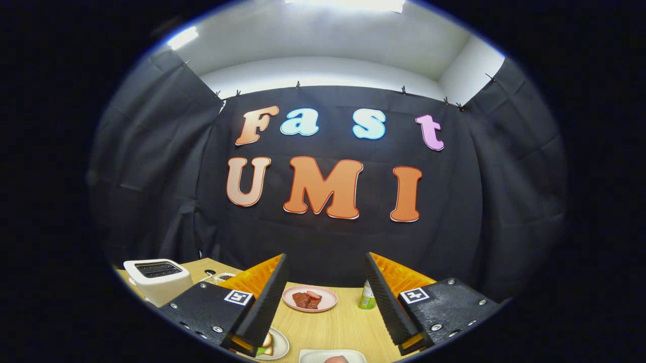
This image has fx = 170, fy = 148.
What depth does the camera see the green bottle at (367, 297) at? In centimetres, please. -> 39.9 centimetres
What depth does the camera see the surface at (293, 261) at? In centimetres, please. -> 72.9 centimetres
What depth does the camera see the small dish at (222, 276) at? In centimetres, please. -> 50.0 centimetres
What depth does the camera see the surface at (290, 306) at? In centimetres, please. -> 40.1 centimetres
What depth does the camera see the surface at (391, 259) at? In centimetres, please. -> 68.1 centimetres
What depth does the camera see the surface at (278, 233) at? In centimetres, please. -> 76.9 centimetres
